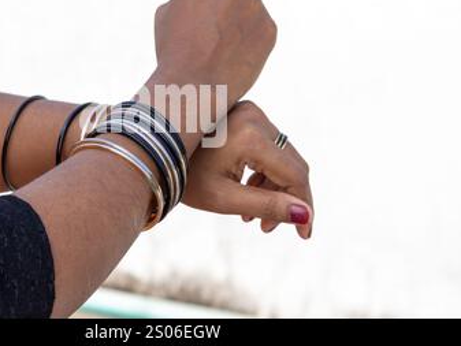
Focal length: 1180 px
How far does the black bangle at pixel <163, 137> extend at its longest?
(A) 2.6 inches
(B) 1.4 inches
(A)
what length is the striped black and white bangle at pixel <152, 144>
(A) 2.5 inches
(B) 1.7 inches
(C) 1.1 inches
(A)
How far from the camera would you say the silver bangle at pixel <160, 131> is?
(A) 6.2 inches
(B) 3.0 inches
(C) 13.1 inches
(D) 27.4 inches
(D)
